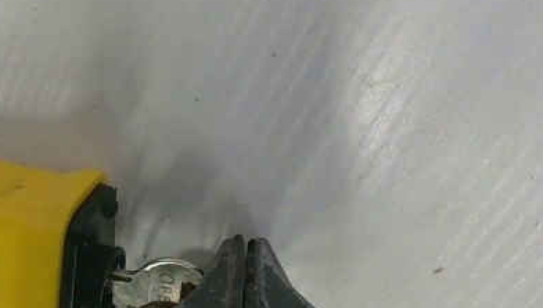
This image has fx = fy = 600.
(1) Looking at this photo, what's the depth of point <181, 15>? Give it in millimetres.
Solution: About 134 millimetres.
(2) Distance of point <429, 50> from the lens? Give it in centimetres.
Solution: About 13.7 centimetres.
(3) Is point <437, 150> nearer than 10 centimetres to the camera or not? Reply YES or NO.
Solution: NO.
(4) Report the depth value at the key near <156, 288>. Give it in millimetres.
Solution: About 145 millimetres.
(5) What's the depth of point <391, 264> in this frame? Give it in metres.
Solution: About 0.153 metres.
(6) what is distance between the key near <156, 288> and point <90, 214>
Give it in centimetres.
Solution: About 2.8 centimetres.
